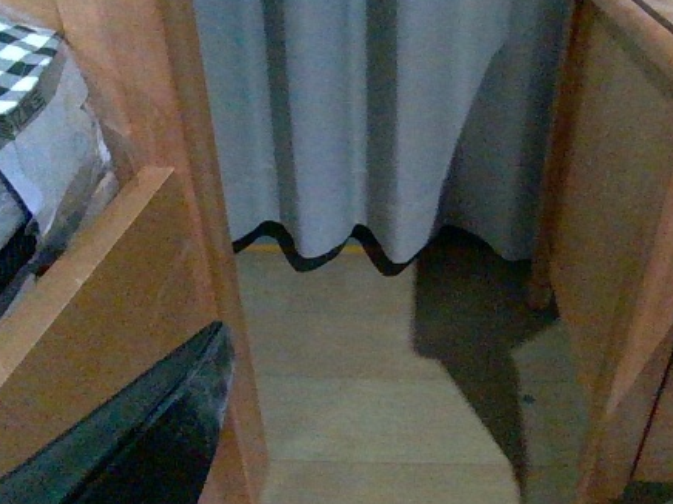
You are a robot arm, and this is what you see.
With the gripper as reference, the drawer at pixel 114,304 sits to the left.
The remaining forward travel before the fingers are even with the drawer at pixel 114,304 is 18.9 centimetres.
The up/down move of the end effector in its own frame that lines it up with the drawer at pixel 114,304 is 13.8 centimetres down.
